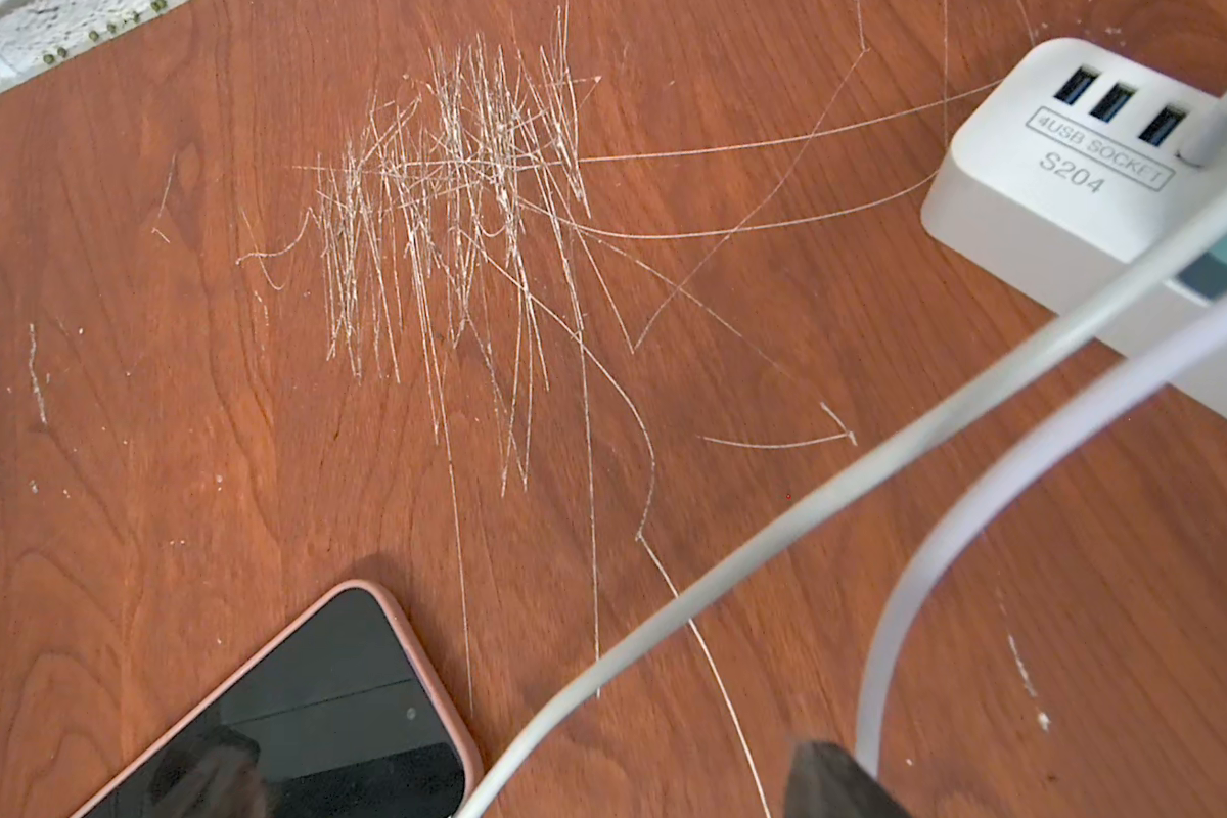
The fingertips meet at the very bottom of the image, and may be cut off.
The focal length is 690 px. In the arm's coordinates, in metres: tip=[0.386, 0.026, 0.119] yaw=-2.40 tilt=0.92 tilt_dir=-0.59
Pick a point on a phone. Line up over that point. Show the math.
Phone: at (341, 711)
Going straight down, the gripper lands at: (643, 757)
Gap right in the picture ≈ -0.092 m
Gap up in the picture ≈ 0.010 m
Picture right, in the arm's axes = (cos(yaw), sin(yaw)) = (cos(-2.40), sin(-2.40)) = (-0.737, -0.675)
Picture up, in the arm's axes = (-sin(yaw), cos(yaw)) = (0.675, -0.737)
Move = gap right · picture right + gap up · picture up = -0.092 · (-0.737, -0.675) + 0.010 · (0.675, -0.737) = (0.075, 0.055) m
Target = tip + move = (0.386, 0.026) + (0.075, 0.055) = (0.461, 0.081) m
Distance to move = √(0.075² + 0.055²) = 0.093 m
Lined up already (within 0.02 m)? 0.093 ≥ 0.02, so no
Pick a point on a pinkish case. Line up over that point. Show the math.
Pinkish case: at (395, 618)
Going straight down, the gripper lands at: (643, 757)
Gap right in the picture ≈ -0.072 m
Gap up in the picture ≈ 0.035 m
Picture right, in the arm's axes = (cos(yaw), sin(yaw)) = (cos(-2.40), sin(-2.40)) = (-0.737, -0.675)
Picture up, in the arm's axes = (-sin(yaw), cos(yaw)) = (0.675, -0.737)
Move = gap right · picture right + gap up · picture up = -0.072 · (-0.737, -0.675) + 0.035 · (0.675, -0.737) = (0.077, 0.023) m
Target = tip + move = (0.386, 0.026) + (0.077, 0.023) = (0.463, 0.049) m
Distance to move = √(0.077² + 0.023²) = 0.080 m
Lined up already (within 0.02 m)? 0.080 ≥ 0.02, so no
